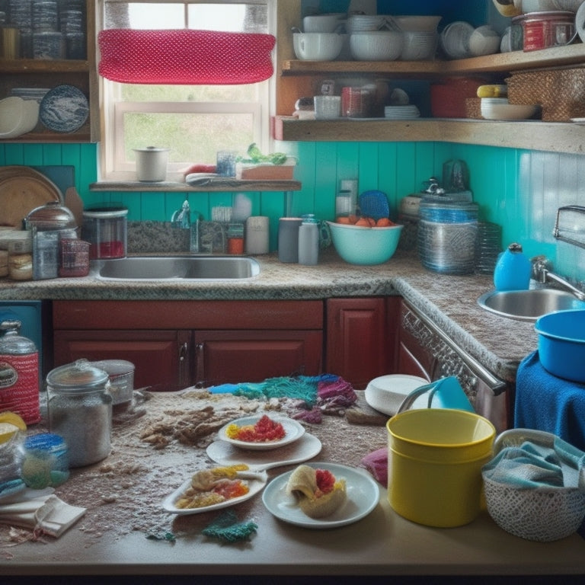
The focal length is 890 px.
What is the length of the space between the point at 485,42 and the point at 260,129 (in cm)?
136

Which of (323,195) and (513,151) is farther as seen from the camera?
(323,195)

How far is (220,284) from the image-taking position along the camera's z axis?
377cm

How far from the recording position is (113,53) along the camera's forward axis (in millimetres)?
4340

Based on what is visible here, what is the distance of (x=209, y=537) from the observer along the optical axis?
1581mm

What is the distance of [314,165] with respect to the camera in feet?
15.1

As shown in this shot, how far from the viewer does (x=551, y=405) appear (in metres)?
2.23

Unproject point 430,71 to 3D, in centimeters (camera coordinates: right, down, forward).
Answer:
(65, -104, 420)

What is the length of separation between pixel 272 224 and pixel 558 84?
6.37ft

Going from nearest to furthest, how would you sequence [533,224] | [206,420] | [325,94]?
[206,420]
[533,224]
[325,94]

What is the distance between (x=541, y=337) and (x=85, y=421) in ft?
3.90

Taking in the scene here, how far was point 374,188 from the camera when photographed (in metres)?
4.64

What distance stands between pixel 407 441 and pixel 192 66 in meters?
3.18

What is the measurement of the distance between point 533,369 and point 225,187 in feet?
7.60

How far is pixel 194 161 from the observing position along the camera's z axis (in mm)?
4688

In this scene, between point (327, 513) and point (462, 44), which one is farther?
point (462, 44)

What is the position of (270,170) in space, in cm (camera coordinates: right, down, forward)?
(-11, -60, 438)

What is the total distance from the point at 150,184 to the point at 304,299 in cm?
113

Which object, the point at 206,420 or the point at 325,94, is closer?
the point at 206,420

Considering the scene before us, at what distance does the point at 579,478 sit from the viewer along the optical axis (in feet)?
5.18

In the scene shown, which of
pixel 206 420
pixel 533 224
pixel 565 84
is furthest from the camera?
pixel 533 224

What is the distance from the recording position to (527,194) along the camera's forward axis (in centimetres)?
371

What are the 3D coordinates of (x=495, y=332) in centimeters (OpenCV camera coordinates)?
(65, 13, 287)
